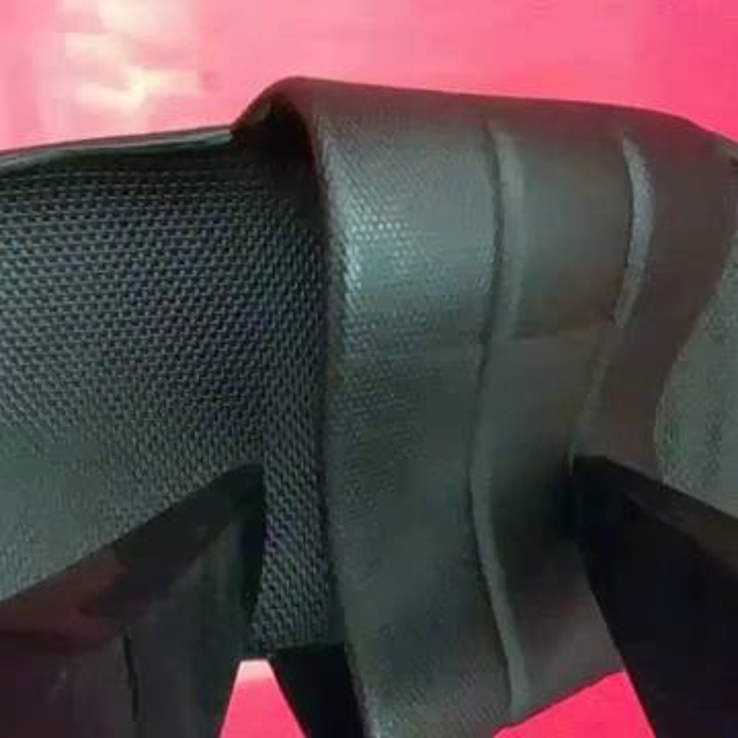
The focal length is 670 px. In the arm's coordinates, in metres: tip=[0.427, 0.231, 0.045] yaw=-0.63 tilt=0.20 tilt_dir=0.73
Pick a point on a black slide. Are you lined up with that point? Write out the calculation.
Black slide: at (394, 294)
Spot straight below the gripper: (427, 491)
Offset right in the picture: about -0.006 m
Offset up in the picture: about 0.032 m
Picture right, in the arm's axes = (cos(yaw), sin(yaw)) = (cos(-0.63), sin(-0.63)) = (0.808, -0.589)
Picture up, in the arm's axes = (-sin(yaw), cos(yaw)) = (0.589, 0.808)
Move = offset right * picture right + offset up * picture up = -0.006 * (0.808, -0.589) + 0.032 * (0.589, 0.808) = (0.014, 0.029) m
New position = tip + move = (0.427, 0.231) + (0.014, 0.029) = (0.441, 0.260) m
Distance to move = sqrt(0.014^2 + 0.029^2) = 0.032 m
Lined up (within 0.02 m)? 0.032 >= 0.02, so no
